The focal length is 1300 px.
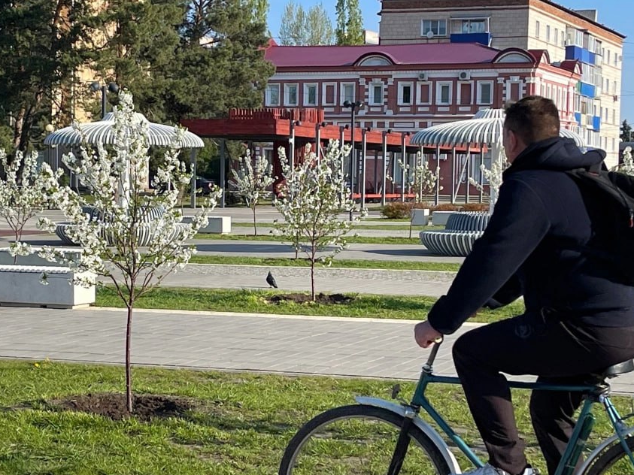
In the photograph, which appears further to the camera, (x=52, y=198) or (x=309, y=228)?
(x=309, y=228)

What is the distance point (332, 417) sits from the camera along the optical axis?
4.83 metres

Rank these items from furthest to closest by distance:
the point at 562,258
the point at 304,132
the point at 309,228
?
the point at 304,132, the point at 309,228, the point at 562,258

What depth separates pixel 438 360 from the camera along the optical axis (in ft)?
36.6

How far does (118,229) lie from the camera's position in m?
8.69

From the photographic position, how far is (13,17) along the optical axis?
58.8m

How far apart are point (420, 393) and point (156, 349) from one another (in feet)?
22.4

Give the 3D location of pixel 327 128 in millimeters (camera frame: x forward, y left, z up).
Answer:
(57750, -462, 4855)

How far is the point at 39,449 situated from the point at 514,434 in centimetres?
355

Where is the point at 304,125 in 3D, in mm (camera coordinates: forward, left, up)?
(55577, 551, 4805)

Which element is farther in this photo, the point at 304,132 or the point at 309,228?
the point at 304,132

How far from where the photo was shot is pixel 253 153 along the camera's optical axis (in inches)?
3072

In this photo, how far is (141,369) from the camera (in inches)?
400

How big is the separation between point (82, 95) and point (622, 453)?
58.9m

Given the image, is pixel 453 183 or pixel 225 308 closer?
pixel 225 308

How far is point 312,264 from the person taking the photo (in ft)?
54.7

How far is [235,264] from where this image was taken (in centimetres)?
2224

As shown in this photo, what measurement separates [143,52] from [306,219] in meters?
47.7

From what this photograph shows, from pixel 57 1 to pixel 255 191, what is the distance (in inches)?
952

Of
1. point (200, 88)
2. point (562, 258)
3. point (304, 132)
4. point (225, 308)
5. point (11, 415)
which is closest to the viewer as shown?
point (562, 258)

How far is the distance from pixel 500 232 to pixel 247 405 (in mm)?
4454

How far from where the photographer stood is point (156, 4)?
215 ft

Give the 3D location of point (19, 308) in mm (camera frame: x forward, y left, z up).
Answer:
(14802, 3431, -818)
